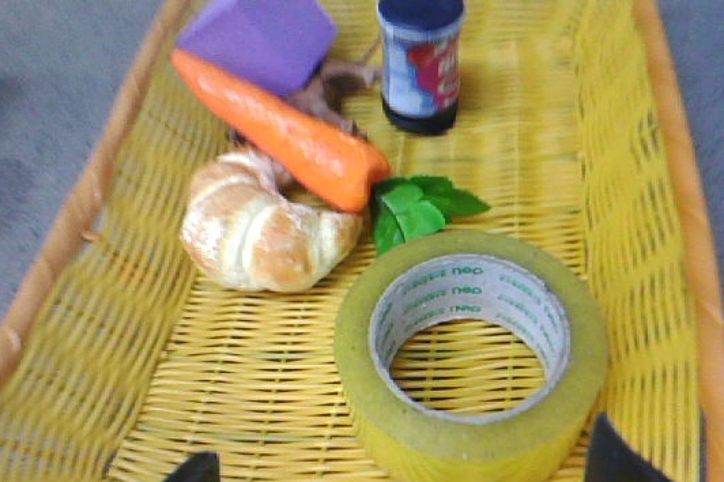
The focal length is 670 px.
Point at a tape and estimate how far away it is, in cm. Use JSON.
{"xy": [453, 456], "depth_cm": 24.4}
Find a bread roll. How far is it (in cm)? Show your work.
Position in the image: (251, 238)
Opposite edges: (191, 186), (326, 273)
Apparent size = sqrt((326 - 191)^2 + (273 - 186)^2) = 161 px
Physical size ≈ 8.4 cm
Depth = focal length * physical size / apparent size = 670 * 8.4 / 161 = 35.0 cm
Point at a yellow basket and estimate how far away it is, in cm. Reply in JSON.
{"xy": [123, 366], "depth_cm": 32.1}
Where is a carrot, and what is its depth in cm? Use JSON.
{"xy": [332, 162], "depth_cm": 35.2}
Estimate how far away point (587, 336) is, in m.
0.273
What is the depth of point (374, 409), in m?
0.257
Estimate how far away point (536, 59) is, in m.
0.459
